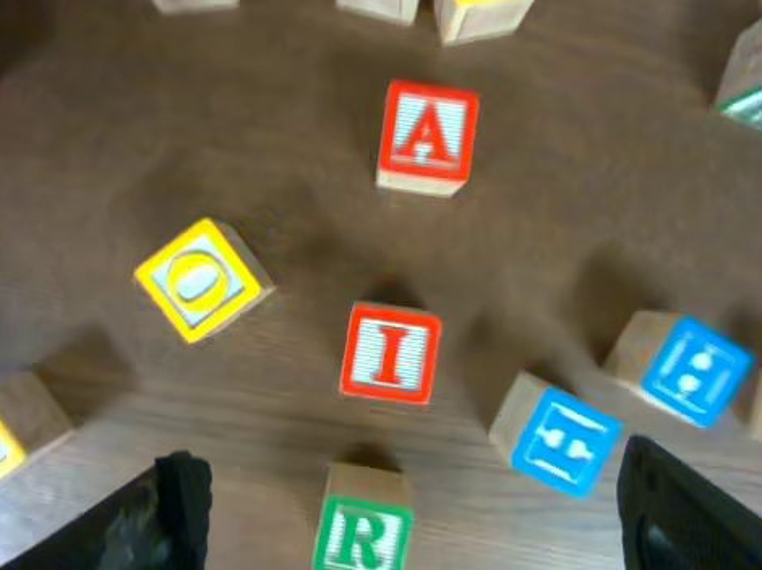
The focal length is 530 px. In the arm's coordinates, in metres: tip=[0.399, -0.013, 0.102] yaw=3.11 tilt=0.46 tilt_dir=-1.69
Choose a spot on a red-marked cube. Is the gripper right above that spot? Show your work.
Red-marked cube: pixel (393, 332)
Spot straight below the gripper: (381, 394)
Error right in the picture ≈ 0.003 m
Error up in the picture ≈ 0.021 m
Picture right, in the arm's axes = (cos(yaw), sin(yaw)) = (cos(3.11), sin(3.11)) = (-1.000, 0.032)
Picture up, in the arm's axes = (-sin(yaw), cos(yaw)) = (-0.032, -1.000)
Move = error right × picture right + error up × picture up = 0.003 × (-1.000, 0.032) + 0.021 × (-0.032, -1.000) = (-0.004, -0.021) m
Goal = tip + move = (0.399, -0.013) + (-0.004, -0.021) = (0.395, -0.034) m
Length of the move = √((-0.004)² + (-0.021)²) = 0.021 m
Lined up (within 0.02 m)? 0.021 ≥ 0.02, so no
